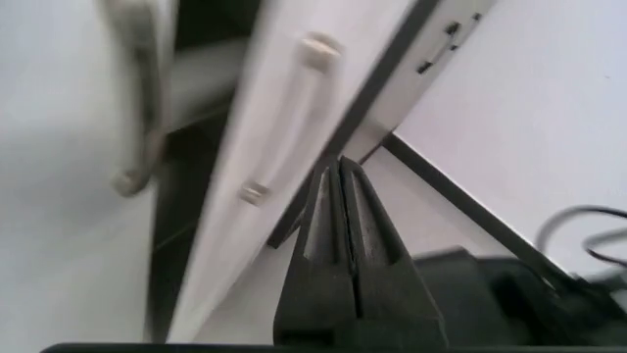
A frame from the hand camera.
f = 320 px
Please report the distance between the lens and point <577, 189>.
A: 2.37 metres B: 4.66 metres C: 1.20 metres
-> C
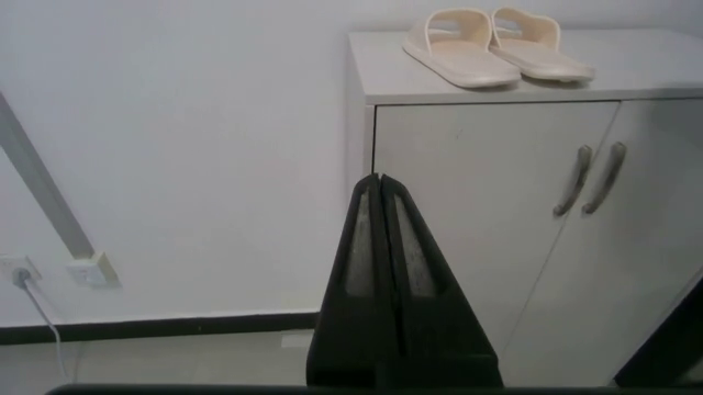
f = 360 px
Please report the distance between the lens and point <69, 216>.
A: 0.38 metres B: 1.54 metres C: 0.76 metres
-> C
